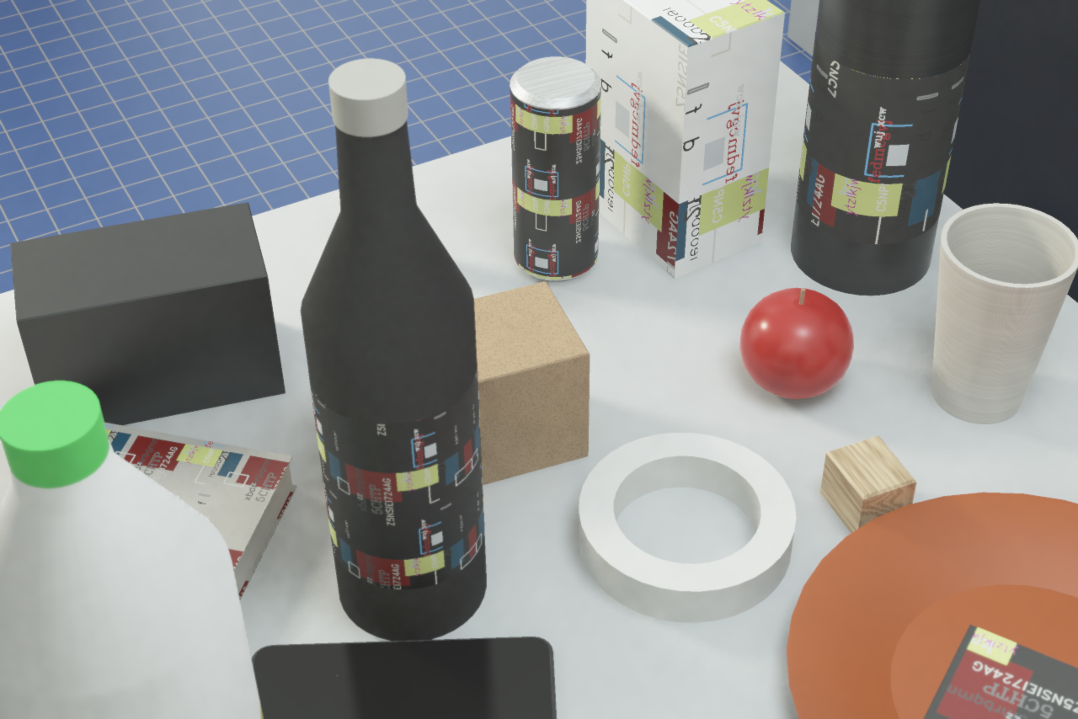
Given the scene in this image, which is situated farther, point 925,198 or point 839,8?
point 925,198

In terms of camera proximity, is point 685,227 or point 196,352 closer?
point 196,352

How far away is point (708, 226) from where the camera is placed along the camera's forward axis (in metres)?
1.018

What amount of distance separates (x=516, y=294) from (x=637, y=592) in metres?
0.181

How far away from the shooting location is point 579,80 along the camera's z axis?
3.129ft

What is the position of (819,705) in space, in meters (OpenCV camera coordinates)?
(0.131, 0.161, 0.769)

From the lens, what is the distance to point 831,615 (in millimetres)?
811

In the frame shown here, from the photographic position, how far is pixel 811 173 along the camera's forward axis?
0.988 metres

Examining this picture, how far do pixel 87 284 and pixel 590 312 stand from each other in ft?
0.979

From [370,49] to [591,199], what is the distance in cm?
182.3

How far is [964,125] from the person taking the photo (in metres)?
1.352

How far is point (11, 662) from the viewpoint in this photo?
51.2 cm

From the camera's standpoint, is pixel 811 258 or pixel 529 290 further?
pixel 811 258

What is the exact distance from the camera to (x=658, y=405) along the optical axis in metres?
0.945

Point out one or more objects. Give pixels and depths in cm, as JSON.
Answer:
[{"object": "block", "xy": [865, 482], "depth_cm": 85.2}, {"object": "bottle", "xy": [394, 381], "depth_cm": 70.3}]

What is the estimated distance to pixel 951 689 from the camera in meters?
0.535

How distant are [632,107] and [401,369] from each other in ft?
1.160

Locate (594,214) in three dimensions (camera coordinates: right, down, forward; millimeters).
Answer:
(34, -88, 1006)
